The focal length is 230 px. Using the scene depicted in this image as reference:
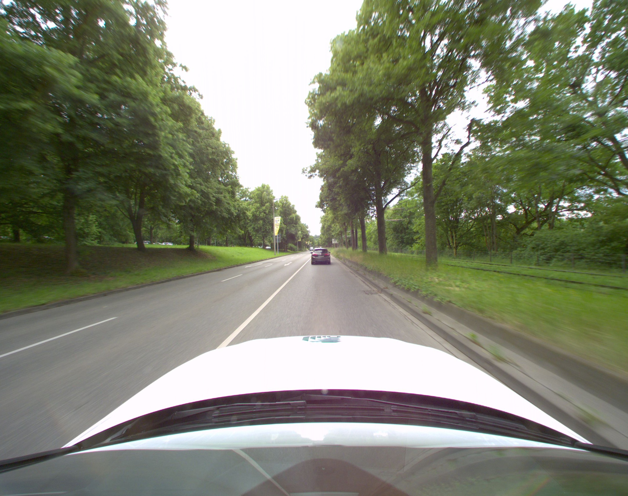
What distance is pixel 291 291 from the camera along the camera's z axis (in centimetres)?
828

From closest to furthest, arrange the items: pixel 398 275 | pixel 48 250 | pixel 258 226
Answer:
pixel 398 275 → pixel 48 250 → pixel 258 226

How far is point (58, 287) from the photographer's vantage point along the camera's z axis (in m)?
9.14

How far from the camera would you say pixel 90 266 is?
1317 cm

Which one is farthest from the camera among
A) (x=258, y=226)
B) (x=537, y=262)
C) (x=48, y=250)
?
(x=258, y=226)

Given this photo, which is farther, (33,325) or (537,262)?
(537,262)

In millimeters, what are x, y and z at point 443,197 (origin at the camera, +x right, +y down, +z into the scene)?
(16231, -6315, 30411)

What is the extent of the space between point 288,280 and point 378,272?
13.6ft

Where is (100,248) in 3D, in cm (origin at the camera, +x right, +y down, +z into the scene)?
(-1537, 13, 1656)

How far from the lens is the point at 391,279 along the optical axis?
8.02 metres

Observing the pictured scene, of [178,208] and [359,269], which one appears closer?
[359,269]

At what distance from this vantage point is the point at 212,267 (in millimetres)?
18553

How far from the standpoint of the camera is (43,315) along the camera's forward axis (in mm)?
6197

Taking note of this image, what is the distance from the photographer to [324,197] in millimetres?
15059

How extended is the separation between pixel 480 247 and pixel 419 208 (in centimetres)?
1060

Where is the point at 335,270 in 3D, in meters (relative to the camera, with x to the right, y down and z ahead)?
(1.16, 1.58, 15.82)

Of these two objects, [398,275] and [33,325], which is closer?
[33,325]

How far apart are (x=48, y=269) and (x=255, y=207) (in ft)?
157

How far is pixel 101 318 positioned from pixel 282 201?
219 ft

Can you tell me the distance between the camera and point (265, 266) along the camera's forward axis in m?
20.3

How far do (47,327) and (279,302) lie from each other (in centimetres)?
499

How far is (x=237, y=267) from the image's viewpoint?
881 inches

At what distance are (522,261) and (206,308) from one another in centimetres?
2400
